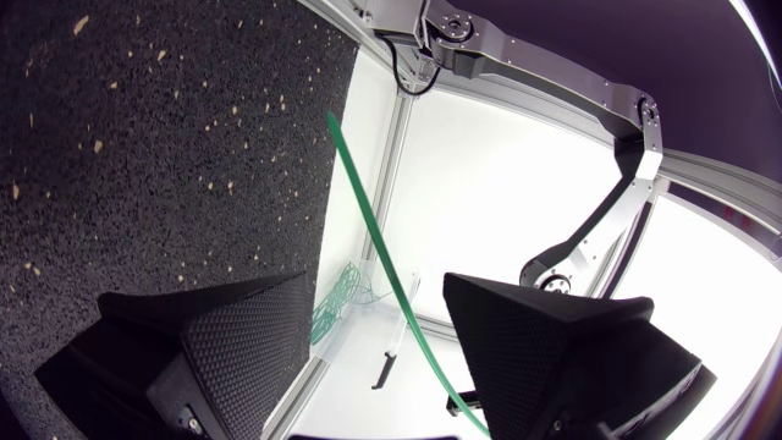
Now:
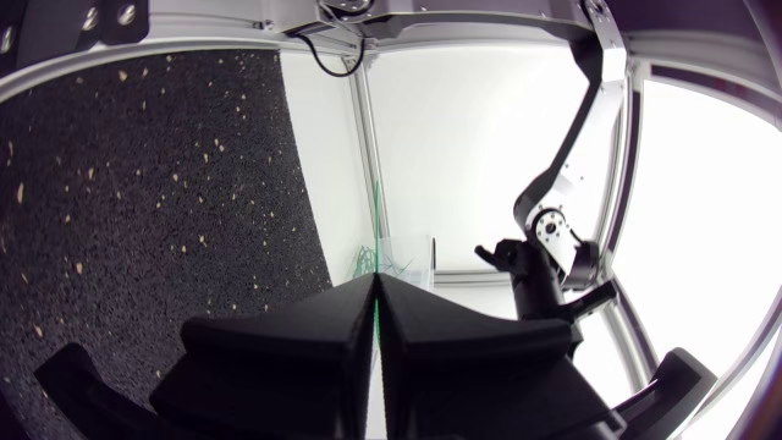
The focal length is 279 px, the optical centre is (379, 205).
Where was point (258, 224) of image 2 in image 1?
[282, 197]
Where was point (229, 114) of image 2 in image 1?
[301, 79]
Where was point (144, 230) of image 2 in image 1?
[183, 145]
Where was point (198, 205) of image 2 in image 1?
[241, 150]
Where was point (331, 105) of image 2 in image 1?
[374, 118]
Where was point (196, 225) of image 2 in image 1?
[231, 168]
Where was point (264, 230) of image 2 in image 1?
[284, 205]
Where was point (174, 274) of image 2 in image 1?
[189, 207]
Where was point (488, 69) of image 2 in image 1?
[523, 139]
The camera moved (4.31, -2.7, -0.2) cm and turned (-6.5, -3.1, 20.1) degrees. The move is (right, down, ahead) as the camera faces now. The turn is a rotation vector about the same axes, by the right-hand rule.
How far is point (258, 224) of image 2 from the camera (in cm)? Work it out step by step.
Match in image 1: (282, 197)
Lens distortion: too large to triangulate
Depth ≈ 28.0 cm
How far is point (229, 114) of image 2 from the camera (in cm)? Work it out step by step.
Match in image 1: (301, 79)
Lens distortion: too large to triangulate
Depth ≈ 23.1 cm
